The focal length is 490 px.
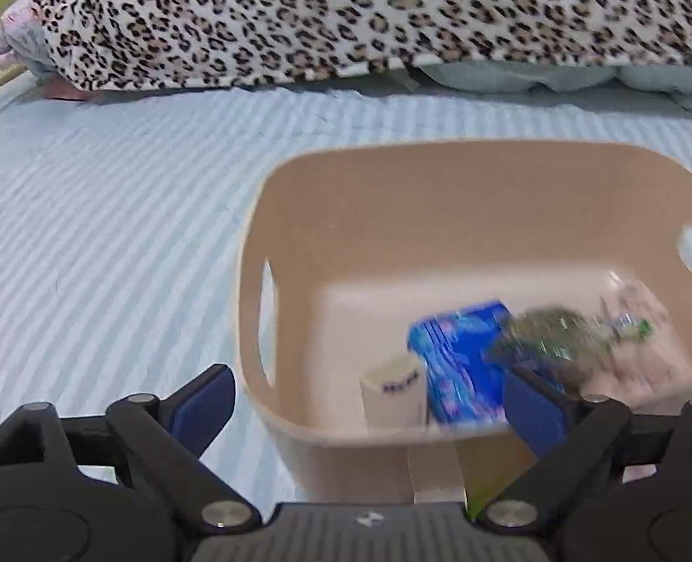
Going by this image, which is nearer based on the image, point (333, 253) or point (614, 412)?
point (614, 412)

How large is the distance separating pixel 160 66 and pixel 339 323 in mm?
543

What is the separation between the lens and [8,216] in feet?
1.54

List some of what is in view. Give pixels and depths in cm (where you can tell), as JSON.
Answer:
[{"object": "white box", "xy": [394, 395]}, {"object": "green snack packet", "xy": [552, 331], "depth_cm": 25.1}, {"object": "beige cloth", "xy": [640, 347], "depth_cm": 23.5}, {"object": "beige plastic basket", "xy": [500, 184], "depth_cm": 32.3}, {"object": "blue tissue pack", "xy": [458, 353], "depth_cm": 27.7}]

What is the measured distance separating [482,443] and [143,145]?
1.834ft

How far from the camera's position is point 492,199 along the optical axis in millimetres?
330

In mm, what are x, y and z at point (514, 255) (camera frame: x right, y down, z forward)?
(129, -19, 356)

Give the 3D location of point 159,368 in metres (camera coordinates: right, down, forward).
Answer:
(-0.130, 0.062, 0.318)

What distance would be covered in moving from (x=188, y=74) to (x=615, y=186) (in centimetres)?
59.9

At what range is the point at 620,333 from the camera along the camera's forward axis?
241mm

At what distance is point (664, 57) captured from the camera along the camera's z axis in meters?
0.50

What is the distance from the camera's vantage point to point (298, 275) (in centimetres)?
32.9

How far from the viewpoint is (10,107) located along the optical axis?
0.77 meters

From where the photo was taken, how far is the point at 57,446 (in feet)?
0.25

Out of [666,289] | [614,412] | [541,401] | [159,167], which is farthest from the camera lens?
[159,167]

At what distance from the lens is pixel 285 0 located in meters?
0.56

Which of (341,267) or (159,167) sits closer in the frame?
(341,267)

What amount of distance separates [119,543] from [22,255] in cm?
47.3
